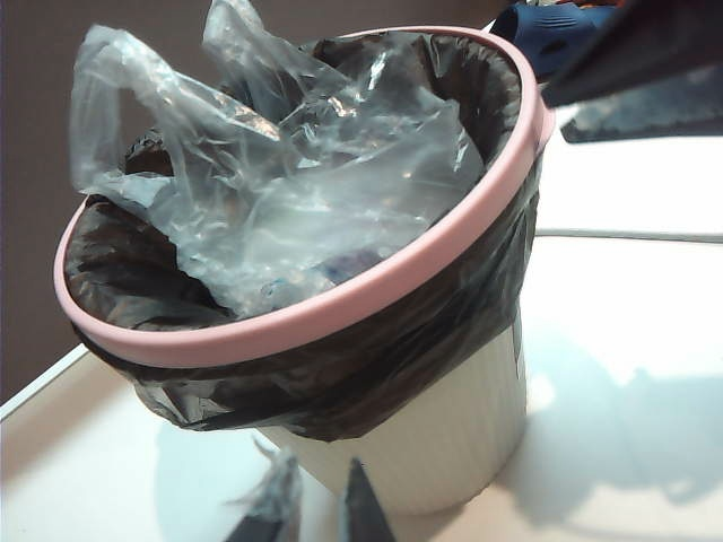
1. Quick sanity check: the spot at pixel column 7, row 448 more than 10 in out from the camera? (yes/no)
yes
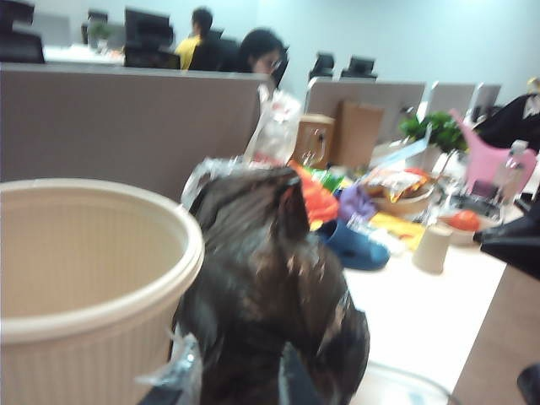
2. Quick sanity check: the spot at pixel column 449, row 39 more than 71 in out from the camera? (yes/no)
yes
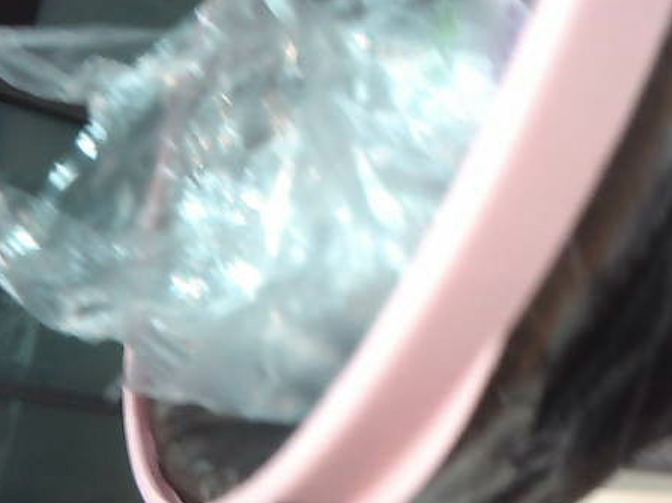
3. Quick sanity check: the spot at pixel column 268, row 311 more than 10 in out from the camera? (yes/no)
no
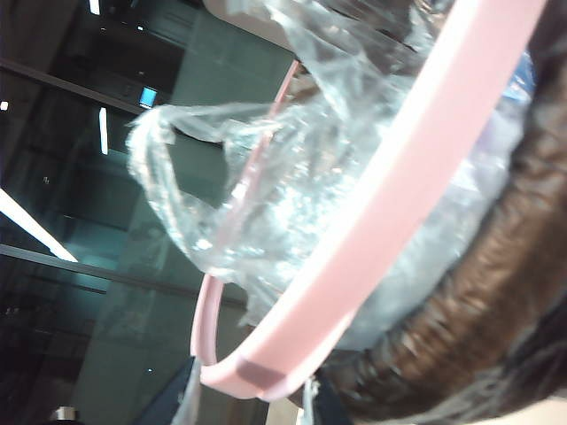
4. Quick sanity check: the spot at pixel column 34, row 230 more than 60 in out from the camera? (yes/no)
yes
